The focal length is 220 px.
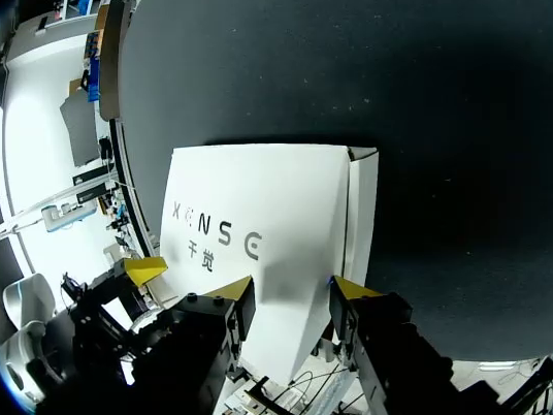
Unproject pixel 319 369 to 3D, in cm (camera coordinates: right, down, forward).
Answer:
(29.1, 121.7, 128.2)

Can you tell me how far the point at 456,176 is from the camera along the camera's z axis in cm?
8.8

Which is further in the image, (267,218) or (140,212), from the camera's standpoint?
(140,212)

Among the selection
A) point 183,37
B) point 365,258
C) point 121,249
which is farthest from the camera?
point 121,249

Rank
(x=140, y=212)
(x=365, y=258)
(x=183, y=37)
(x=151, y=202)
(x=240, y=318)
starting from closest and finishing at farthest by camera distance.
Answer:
1. (x=240, y=318)
2. (x=365, y=258)
3. (x=183, y=37)
4. (x=151, y=202)
5. (x=140, y=212)

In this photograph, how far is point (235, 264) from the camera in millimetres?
141

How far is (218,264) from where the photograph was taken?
153 mm

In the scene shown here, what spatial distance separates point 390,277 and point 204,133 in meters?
0.23

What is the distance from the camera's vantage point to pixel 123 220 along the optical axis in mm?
1267

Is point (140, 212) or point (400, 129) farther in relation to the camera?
point (140, 212)

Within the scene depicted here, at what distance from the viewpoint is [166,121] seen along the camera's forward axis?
295 mm

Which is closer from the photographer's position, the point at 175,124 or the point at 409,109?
the point at 409,109

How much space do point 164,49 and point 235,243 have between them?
0.34 meters

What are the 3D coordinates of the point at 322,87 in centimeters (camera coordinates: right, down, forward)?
(2.9, -7.9, 12.5)

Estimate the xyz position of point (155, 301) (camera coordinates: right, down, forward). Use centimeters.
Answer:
(-178.2, 136.1, 259.1)

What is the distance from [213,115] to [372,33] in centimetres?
17.2

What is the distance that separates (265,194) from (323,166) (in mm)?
39

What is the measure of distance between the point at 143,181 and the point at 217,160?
0.45m

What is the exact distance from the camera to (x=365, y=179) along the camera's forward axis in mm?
106

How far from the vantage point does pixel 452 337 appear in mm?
108

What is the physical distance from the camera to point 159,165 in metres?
0.36

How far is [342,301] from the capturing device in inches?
3.45

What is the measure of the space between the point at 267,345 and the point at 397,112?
0.17 metres
